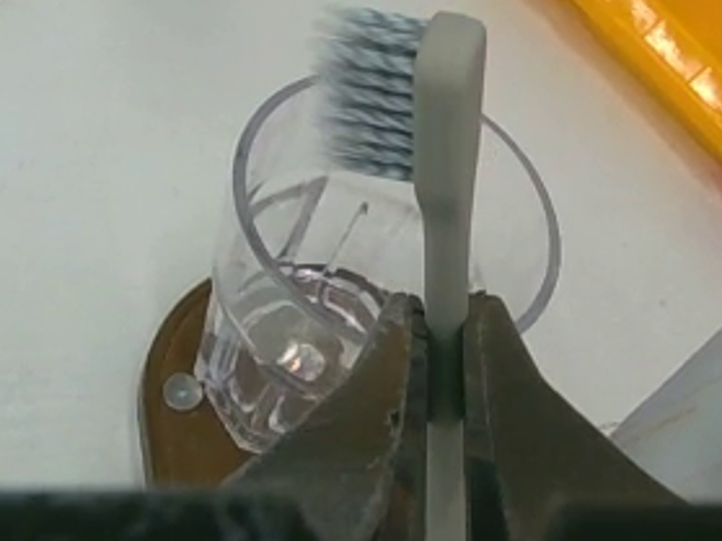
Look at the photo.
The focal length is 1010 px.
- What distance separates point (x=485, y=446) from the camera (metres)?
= 0.09
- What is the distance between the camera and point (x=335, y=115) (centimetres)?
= 11
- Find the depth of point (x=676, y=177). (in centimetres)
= 46
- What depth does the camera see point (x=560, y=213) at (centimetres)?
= 42
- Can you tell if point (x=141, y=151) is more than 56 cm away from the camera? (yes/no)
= No.
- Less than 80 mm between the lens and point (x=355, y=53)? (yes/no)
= No.
